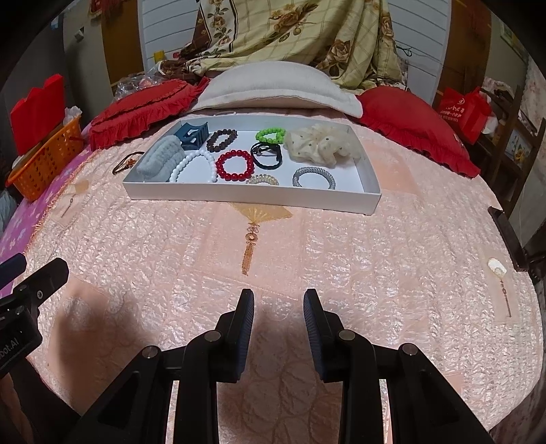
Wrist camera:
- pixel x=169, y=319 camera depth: 161 millimetres
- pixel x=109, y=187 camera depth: 268 millimetres
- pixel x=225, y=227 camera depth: 222 millimetres
